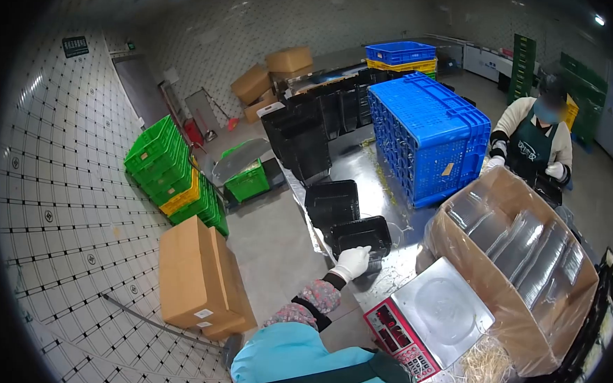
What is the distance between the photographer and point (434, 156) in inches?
24.67

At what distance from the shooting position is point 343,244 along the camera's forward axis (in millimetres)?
735

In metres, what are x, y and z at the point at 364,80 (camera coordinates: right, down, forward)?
(0.347, -0.678, 1.156)

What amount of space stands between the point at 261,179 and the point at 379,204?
1329 millimetres

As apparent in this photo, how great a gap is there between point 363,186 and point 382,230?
0.341 meters

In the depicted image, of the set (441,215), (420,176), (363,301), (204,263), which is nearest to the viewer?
(441,215)

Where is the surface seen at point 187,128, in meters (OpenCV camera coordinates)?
(-1.968, -1.015, 3.038)

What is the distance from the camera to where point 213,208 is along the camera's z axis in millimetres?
1824

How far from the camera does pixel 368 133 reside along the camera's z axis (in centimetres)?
127.3

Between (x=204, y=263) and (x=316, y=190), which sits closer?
(x=316, y=190)

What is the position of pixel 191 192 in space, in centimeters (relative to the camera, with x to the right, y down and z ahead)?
(-90.2, 1.1, 150.9)

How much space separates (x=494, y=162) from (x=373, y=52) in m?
1.389

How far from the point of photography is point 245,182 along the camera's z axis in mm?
1930

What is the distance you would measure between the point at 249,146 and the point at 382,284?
1837 millimetres

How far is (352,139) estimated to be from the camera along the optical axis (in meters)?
1.240

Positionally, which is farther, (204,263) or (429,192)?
(204,263)

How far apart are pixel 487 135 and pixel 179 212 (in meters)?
2.014

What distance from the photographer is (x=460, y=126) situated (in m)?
0.547

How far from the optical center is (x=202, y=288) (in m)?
1.004

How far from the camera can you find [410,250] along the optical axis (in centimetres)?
71.0

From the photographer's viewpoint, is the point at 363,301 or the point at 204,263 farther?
the point at 204,263

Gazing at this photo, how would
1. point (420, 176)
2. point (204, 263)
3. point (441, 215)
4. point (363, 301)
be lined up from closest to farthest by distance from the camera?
point (441, 215)
point (363, 301)
point (420, 176)
point (204, 263)

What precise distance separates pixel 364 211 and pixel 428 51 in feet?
5.408
